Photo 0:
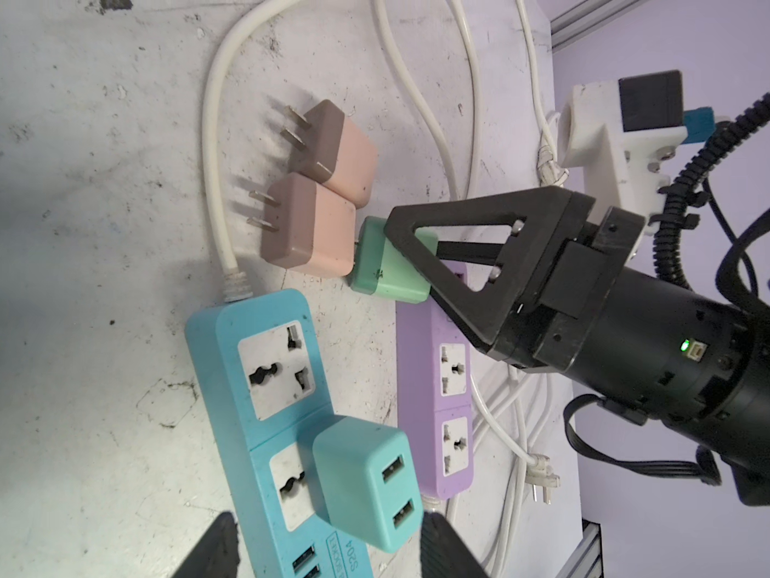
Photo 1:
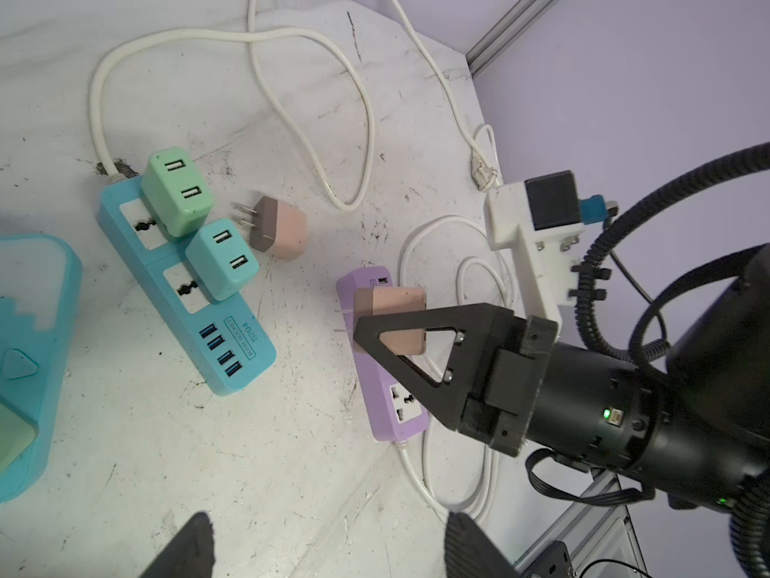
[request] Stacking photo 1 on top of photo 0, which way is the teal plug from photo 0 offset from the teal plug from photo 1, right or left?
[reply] right
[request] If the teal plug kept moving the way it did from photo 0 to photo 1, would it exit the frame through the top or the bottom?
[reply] the top
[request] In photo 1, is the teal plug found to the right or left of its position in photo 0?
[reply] left
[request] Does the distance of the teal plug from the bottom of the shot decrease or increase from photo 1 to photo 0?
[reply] decrease
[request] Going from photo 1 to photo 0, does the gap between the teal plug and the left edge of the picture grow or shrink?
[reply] grow
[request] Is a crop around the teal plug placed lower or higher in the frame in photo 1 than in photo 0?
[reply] higher
